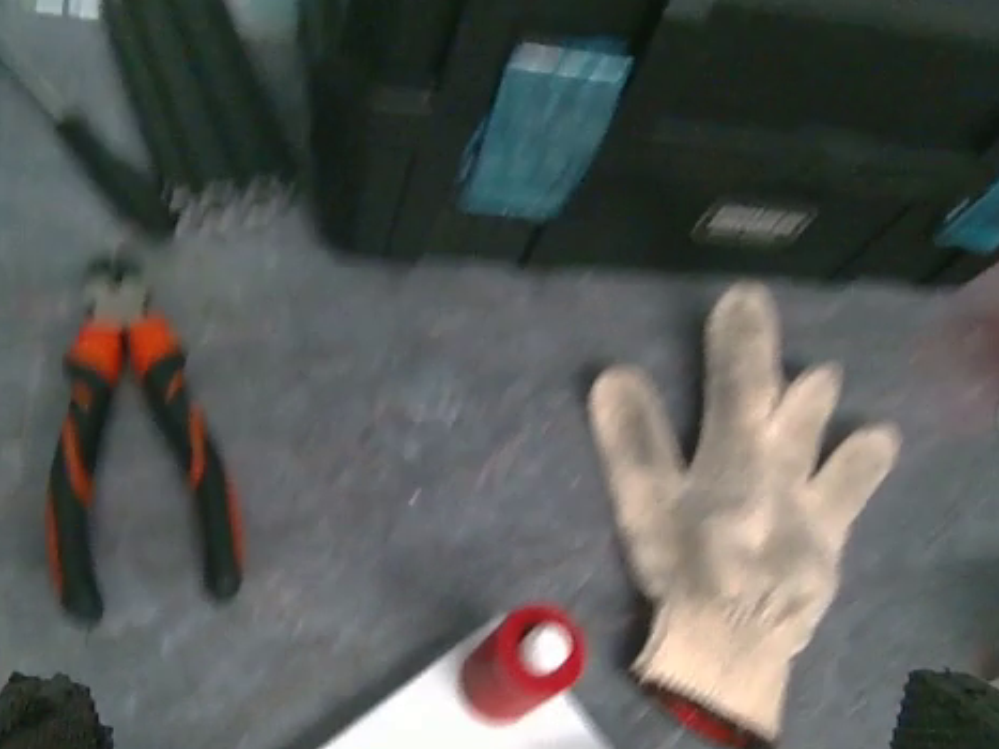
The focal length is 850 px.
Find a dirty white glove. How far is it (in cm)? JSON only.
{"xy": [734, 540], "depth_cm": 35.5}
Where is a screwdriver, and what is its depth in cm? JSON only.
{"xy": [131, 193], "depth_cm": 36.1}
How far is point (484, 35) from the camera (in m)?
0.28
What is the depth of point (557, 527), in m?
0.37
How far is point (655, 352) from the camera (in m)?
0.43
